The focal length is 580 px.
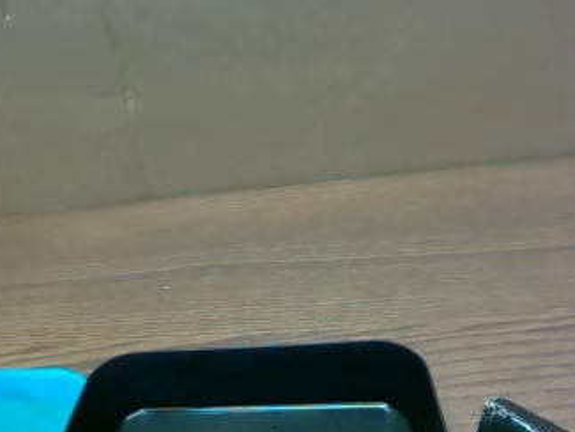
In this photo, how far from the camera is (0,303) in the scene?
0.474 meters

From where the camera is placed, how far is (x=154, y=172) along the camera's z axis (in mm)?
627

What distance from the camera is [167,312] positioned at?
17.38 inches

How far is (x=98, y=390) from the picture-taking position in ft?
1.040

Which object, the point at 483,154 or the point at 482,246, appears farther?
the point at 483,154

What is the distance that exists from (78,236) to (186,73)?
203 millimetres

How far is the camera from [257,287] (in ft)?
1.511

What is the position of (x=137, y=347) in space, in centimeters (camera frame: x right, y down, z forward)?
(-11.0, 9.6, 40.6)

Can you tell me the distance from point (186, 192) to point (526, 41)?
36.3 cm

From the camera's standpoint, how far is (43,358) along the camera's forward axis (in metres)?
0.403

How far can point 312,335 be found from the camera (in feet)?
1.320

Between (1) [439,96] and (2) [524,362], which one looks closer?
(2) [524,362]

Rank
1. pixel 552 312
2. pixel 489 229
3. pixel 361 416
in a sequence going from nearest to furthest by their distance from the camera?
pixel 361 416, pixel 552 312, pixel 489 229

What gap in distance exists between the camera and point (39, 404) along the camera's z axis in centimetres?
35.2

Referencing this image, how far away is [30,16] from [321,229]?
35.7cm

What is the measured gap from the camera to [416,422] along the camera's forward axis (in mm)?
312

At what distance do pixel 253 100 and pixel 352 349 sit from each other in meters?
0.336

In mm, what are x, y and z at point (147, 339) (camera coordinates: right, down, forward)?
(-103, 91, 413)

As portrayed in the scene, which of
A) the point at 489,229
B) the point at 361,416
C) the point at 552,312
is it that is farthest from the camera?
the point at 489,229

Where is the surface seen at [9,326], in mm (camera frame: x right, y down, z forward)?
(-228, 91, 443)

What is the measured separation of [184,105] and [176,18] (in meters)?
0.087

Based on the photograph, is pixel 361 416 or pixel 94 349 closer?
pixel 361 416

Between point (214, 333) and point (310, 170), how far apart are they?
0.264 m
